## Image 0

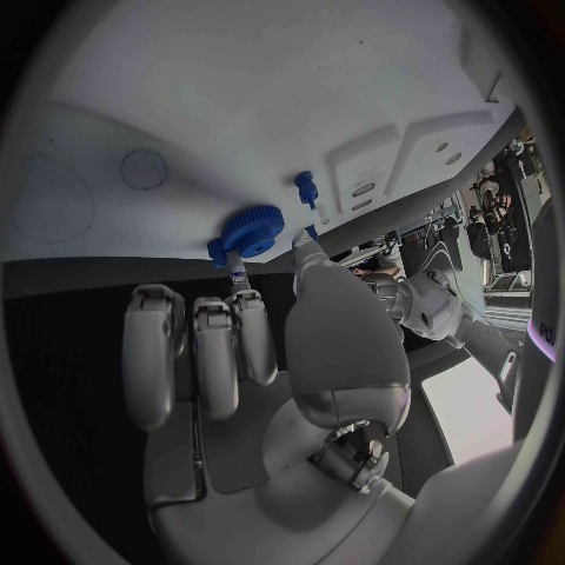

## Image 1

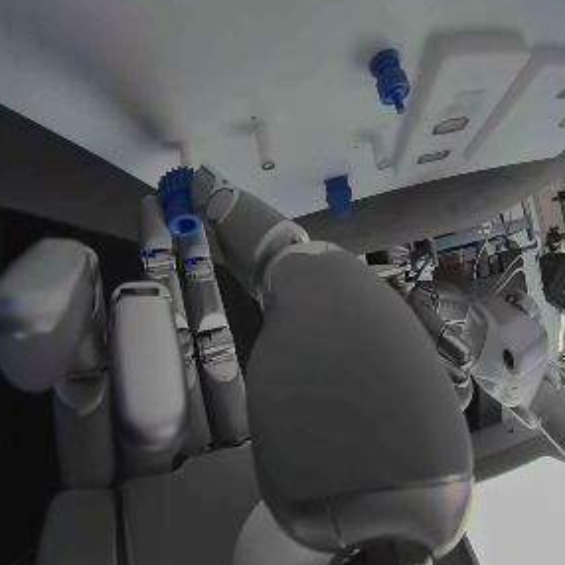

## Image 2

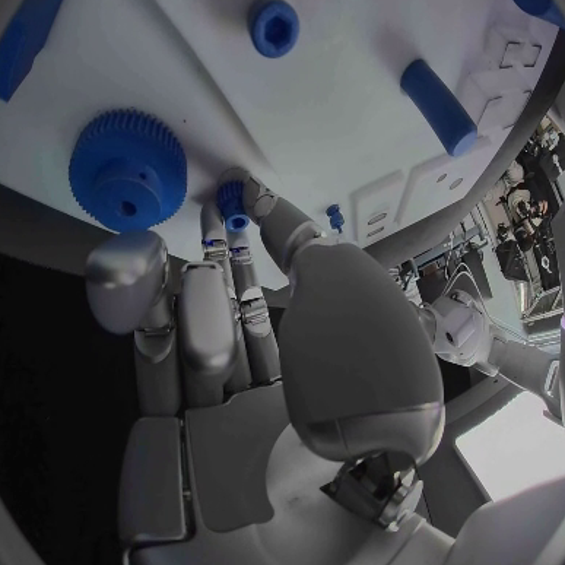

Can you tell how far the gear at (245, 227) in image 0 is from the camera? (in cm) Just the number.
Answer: 12.3
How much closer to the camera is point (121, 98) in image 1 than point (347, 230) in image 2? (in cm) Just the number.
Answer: 14.3
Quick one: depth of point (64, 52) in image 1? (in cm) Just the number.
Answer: 5.6
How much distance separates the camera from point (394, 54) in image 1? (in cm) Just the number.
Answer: 9.4
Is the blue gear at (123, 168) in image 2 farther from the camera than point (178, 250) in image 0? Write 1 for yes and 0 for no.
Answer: 0
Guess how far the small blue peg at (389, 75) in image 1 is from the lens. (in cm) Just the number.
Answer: 9.6
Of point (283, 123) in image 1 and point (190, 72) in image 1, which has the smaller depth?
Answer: point (190, 72) in image 1
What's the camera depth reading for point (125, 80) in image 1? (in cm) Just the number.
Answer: 7.8
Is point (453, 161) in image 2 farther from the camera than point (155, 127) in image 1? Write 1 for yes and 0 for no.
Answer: 1
